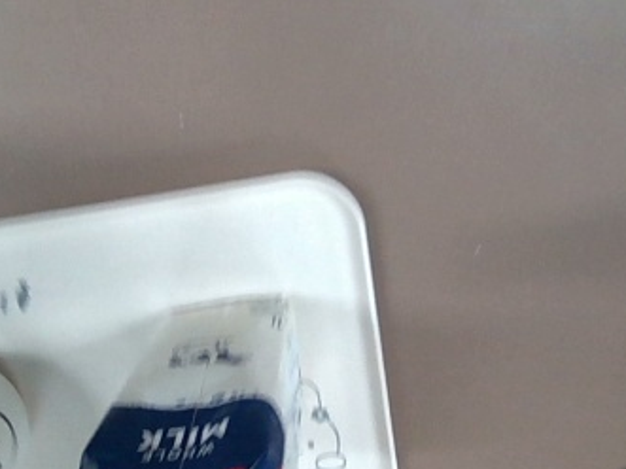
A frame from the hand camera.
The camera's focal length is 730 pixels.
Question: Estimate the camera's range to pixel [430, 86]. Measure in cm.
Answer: 38.1

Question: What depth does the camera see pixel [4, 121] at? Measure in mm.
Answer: 379

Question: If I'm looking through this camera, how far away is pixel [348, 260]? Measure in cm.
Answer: 39.4

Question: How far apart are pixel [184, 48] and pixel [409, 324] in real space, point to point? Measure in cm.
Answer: 19.3

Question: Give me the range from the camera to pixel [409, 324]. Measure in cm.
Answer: 41.6

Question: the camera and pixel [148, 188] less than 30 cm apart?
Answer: No.

